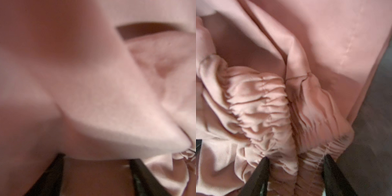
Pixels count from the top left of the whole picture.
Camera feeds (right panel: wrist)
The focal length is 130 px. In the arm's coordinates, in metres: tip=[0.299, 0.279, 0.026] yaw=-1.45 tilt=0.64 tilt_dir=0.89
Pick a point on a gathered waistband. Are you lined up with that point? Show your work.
Gathered waistband: at (260, 106)
Spot straight below the gripper: (293, 164)
Gap right in the image ≈ -0.013 m
Gap up in the image ≈ 0.042 m
Image right, in the arm's axes = (cos(yaw), sin(yaw)) = (cos(-1.45), sin(-1.45)) = (0.121, -0.993)
Image up, in the arm's axes = (-sin(yaw), cos(yaw)) = (0.993, 0.121)
Move = gap right × image right + gap up × image up = -0.013 × (0.121, -0.993) + 0.042 × (0.993, 0.121) = (0.040, 0.018) m
Target = tip + move = (0.299, 0.279) + (0.040, 0.018) = (0.339, 0.297) m
Length of the move = √(0.040² + 0.018²) = 0.044 m
Lined up (within 0.02 m)? 0.044 ≥ 0.02, so no
